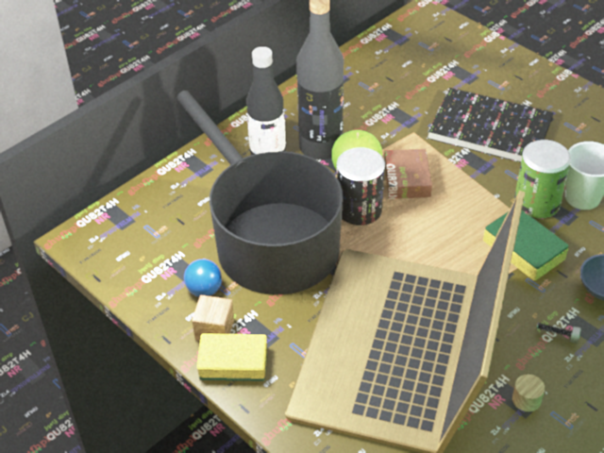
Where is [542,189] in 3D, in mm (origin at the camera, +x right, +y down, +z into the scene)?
(375, -58, 1599)

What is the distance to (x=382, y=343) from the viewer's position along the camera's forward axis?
147.2cm

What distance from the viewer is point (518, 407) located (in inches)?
55.39

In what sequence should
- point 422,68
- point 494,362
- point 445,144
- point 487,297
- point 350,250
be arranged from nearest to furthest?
point 487,297 < point 494,362 < point 350,250 < point 445,144 < point 422,68

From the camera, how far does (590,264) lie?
1559 millimetres

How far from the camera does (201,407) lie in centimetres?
242.7

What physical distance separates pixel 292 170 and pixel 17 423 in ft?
3.801

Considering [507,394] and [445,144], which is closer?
[507,394]

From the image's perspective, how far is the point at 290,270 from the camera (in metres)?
1.513

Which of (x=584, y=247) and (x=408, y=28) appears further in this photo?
(x=408, y=28)

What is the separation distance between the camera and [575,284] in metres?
1.557

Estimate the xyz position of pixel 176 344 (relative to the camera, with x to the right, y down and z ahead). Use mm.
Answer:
(-182, 173, 1494)

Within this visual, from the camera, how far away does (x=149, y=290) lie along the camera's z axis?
1.566 meters

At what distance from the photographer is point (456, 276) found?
5.104ft

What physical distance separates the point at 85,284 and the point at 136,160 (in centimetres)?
30.3

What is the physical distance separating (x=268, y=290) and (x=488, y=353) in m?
0.425

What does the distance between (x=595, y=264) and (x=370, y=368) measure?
0.398m
